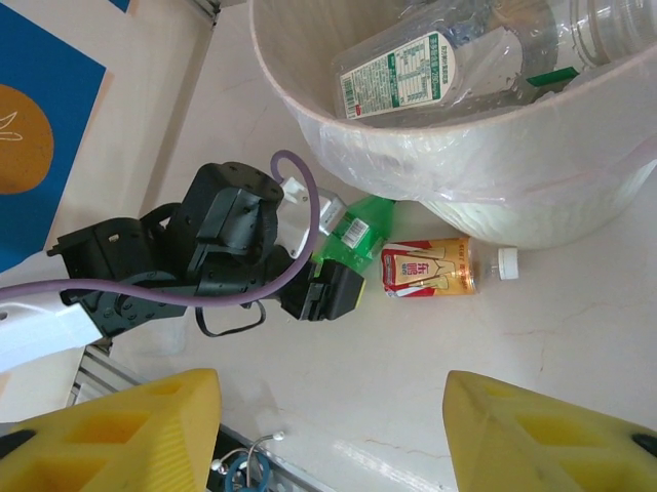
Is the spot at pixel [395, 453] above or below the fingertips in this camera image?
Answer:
below
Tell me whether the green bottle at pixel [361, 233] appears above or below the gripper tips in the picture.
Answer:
above
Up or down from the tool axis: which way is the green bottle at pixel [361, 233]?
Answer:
down
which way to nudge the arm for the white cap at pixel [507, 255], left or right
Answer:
right
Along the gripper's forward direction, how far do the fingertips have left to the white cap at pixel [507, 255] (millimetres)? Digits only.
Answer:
266
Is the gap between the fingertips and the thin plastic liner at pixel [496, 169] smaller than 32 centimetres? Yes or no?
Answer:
yes
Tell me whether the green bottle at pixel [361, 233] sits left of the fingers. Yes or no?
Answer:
no
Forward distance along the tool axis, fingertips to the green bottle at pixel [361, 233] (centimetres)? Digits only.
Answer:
33.4
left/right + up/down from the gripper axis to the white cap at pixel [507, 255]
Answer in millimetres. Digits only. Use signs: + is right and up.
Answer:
[166, -106]
